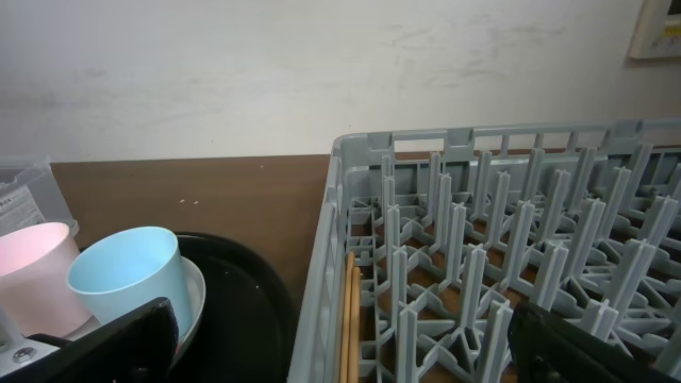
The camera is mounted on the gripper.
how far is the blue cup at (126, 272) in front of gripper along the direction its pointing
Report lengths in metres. 0.156
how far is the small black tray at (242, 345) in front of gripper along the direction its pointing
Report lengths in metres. 0.136
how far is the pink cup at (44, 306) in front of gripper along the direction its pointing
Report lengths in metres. 0.137
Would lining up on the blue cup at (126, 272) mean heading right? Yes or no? no
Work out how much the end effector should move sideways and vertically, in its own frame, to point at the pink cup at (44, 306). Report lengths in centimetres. left 23.6, down 12.7
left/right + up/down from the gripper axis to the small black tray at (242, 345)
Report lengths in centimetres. left 8.1, down 16.6
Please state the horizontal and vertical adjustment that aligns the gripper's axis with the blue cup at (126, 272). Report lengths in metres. left 0.175, down 0.108
